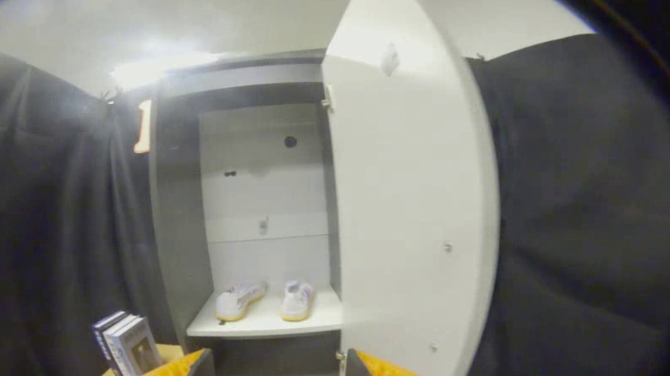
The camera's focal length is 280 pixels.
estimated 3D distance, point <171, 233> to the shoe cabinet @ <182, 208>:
4 inches
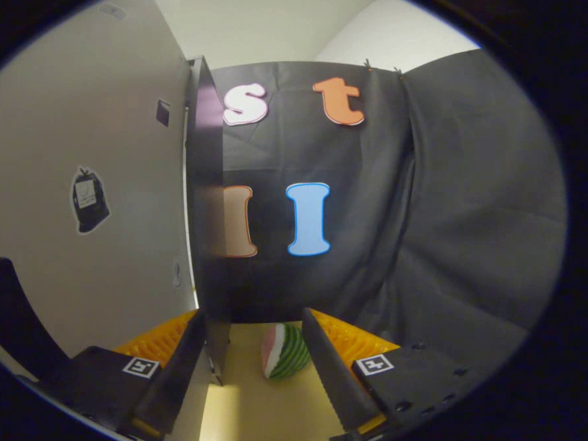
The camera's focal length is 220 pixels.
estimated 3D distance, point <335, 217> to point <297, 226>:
6 inches
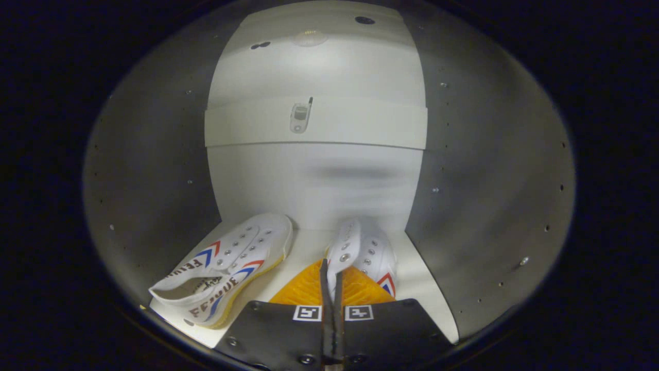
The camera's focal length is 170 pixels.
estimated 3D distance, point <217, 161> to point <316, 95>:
8 inches
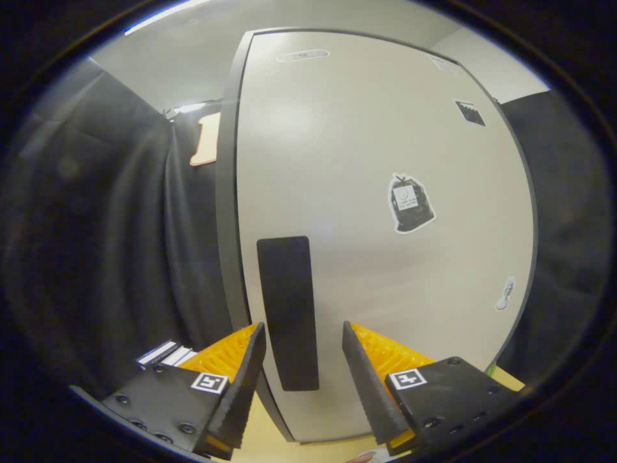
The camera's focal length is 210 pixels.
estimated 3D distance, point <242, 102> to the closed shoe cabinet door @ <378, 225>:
7 inches
